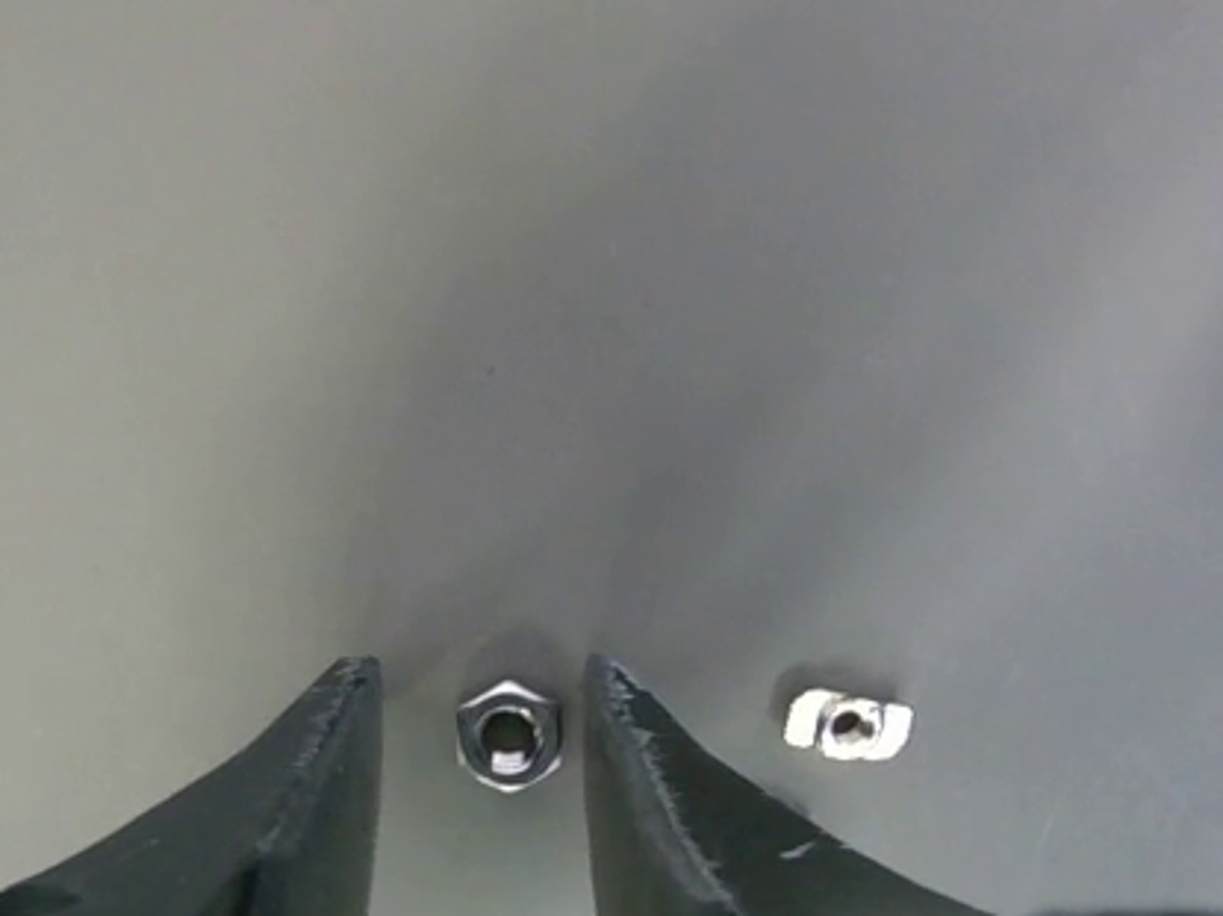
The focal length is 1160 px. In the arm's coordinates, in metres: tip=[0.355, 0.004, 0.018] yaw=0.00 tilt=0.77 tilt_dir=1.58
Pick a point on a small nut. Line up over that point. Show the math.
Small nut: pixel (511, 734)
Spot straight below the gripper: (476, 682)
Error right in the image ~ 0.005 m
Error up in the image ~ -0.007 m
Image right, in the arm's axes = (cos(yaw), sin(yaw)) = (cos(0.00), sin(0.00)) = (1.000, 0.000)
Image up, in the arm's axes = (-sin(yaw), cos(yaw)) = (0.000, 1.000)
Move = error right * image right + error up * image up = 0.005 * (1.000, 0.000) + (-0.007) * (0.000, 1.000) = (0.005, -0.007) m
Target = tip + move = (0.355, 0.004) + (0.005, -0.007) = (0.360, -0.003) m
Length of the move = sqrt(0.005**2 + (-0.007)**2) = 0.009 m
Lined up before the move (within 0.02 m)? 0.009 < 0.02, so yes
